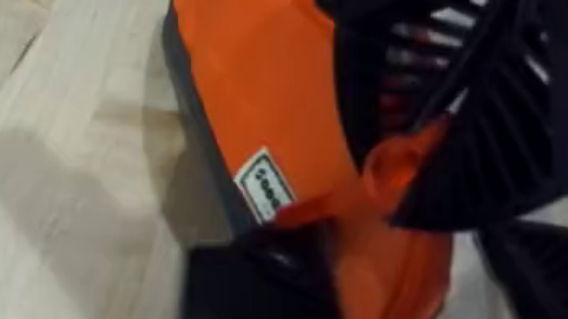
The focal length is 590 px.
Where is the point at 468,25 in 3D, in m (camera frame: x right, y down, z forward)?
(0.045, -0.033, 0.146)

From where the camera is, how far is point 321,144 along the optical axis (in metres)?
0.22

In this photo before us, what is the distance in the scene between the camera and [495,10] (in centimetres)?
13.6

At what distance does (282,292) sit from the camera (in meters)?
0.15

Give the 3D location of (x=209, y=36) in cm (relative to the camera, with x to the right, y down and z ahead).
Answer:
(-2.9, -4.7, 22.8)

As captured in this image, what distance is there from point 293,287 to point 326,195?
2.63 inches

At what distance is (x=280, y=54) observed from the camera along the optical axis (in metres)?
0.21

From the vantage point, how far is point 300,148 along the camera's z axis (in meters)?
0.22

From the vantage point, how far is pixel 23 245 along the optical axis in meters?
0.25

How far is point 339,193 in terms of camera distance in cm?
20.8

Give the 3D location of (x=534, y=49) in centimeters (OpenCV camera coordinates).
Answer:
(5.4, -2.4, 12.8)

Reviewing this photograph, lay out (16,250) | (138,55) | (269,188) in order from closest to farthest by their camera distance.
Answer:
(269,188), (16,250), (138,55)

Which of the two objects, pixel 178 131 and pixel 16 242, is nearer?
pixel 16 242

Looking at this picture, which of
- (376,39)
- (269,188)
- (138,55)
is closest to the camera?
(376,39)

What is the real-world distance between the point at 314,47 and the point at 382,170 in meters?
0.06

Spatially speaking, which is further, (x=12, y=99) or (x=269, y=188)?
(x=12, y=99)

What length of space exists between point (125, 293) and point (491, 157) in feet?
0.55

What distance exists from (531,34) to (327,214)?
0.332 ft

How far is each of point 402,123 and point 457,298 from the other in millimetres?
151

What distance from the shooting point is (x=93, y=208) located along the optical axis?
265 millimetres

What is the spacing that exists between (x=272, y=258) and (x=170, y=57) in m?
0.18

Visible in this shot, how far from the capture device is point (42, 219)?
0.841 feet
